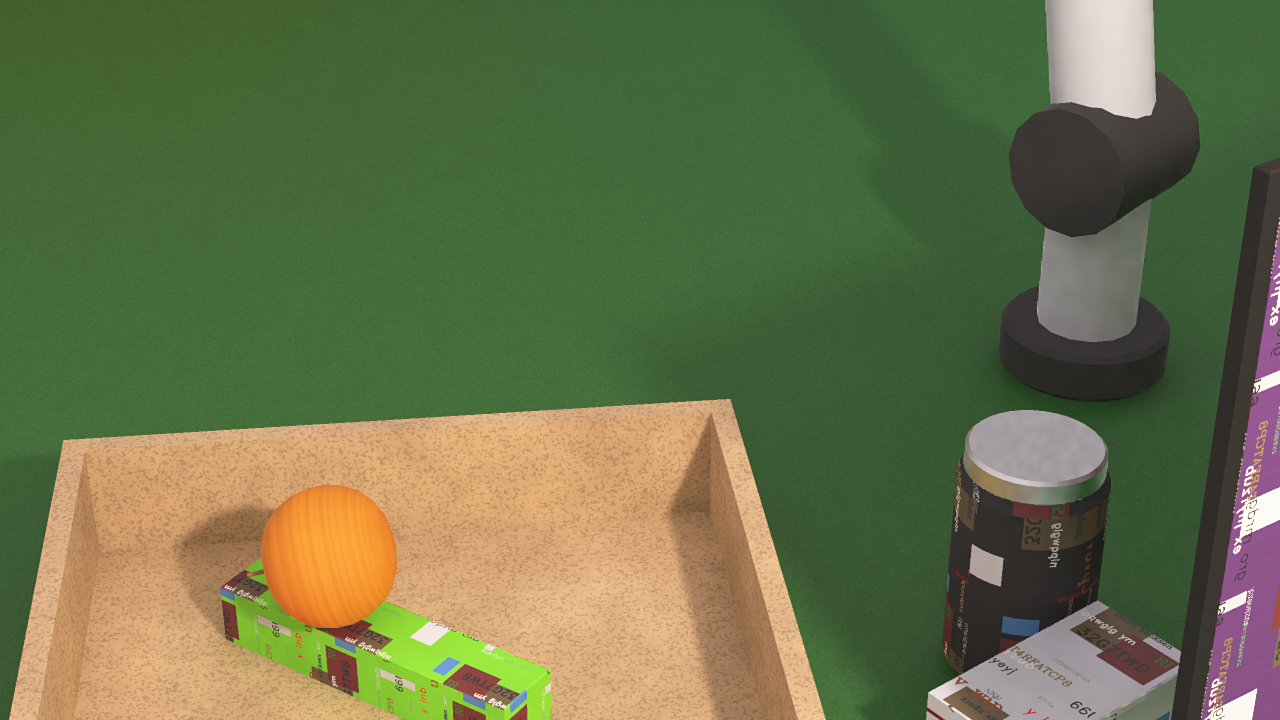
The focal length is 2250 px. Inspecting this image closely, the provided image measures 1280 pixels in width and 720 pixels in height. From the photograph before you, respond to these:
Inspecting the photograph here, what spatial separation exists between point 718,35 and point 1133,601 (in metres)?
0.913

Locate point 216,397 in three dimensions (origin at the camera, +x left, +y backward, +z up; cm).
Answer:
(28.7, -152.4, -2.5)

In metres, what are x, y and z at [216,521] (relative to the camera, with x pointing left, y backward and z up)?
(0.256, -1.361, -0.098)

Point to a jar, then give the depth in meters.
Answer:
(1023, 531), 1.183 meters

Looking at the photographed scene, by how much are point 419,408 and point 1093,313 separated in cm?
45.6

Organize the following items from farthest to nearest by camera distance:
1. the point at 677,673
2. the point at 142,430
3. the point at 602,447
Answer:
the point at 142,430, the point at 602,447, the point at 677,673

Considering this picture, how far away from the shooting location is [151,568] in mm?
1346

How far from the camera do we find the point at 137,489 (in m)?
1.343

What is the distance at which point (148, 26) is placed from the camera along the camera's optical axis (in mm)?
2110

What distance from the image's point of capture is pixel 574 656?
1272mm

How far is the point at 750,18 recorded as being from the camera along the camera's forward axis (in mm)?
2127

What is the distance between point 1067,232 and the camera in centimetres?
147.1

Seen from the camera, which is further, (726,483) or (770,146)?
(770,146)

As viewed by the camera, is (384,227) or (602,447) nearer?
(602,447)

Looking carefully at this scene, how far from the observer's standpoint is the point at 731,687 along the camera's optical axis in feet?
4.093

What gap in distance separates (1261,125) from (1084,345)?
0.497m

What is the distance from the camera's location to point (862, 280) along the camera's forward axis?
1670 mm

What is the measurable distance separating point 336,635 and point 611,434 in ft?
0.746
